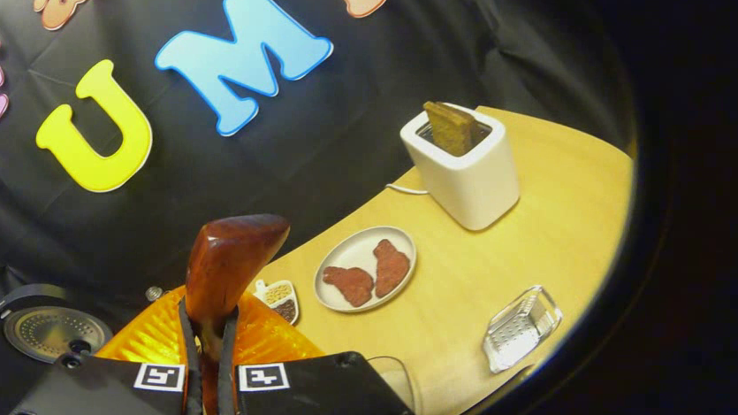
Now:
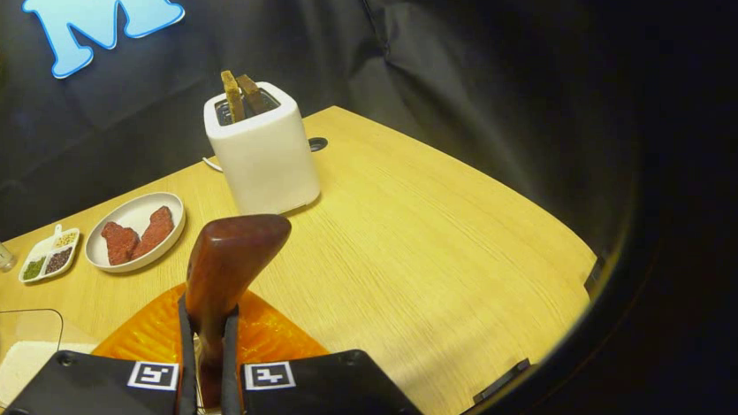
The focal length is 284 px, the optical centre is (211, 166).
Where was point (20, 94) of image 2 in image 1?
[183, 159]
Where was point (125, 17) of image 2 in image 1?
[277, 60]
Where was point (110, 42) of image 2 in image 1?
[271, 88]
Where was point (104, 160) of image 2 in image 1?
[294, 206]
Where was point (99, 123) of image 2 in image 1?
[283, 171]
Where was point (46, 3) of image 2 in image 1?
[182, 56]
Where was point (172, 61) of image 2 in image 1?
[337, 96]
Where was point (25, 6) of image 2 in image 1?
[158, 63]
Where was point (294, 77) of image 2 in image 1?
[438, 86]
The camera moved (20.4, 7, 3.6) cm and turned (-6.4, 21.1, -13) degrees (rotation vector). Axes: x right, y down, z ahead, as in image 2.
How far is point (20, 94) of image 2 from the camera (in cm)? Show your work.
Same point in image 1: (183, 159)
Lens distortion: too large to triangulate
Depth ≈ 59.7 cm
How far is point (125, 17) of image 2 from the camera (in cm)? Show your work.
Same point in image 1: (277, 60)
Lens distortion: too large to triangulate
Depth ≈ 57.8 cm
